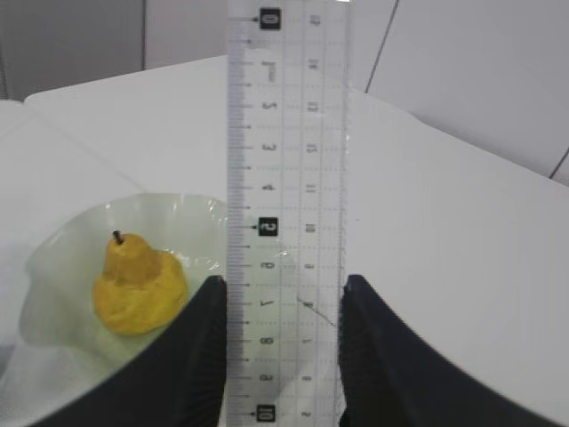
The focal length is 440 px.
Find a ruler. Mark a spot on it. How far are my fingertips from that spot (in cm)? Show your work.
Where the fingertips would meet: at (281, 288), depth ~ 12.1 cm
Ruler: at (289, 44), depth ~ 11.3 cm
Ahead = object depth - fingertip depth = 11.3 - 12.1 = -0.8 cm
Right of the fingertips ~ 0.2 cm
Down from the fingertips ~ -6.5 cm
Total distance = sqrt(ahead**2 + right**2 + down**2) = sqrt((-0.8)**2 + 0.2**2 + (-6.5)**2) = 6.6 cm
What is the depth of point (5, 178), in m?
0.509
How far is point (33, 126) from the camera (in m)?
0.605
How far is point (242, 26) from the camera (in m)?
0.113
